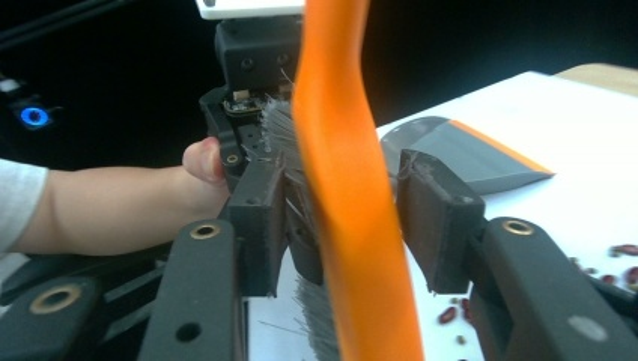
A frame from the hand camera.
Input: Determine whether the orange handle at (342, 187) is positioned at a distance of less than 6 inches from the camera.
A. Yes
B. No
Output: A
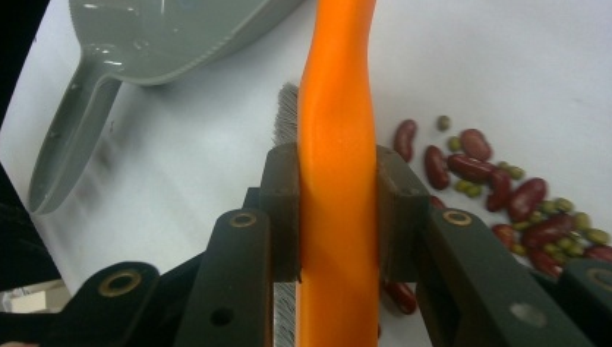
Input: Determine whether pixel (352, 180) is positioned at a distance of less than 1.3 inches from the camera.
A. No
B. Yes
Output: A
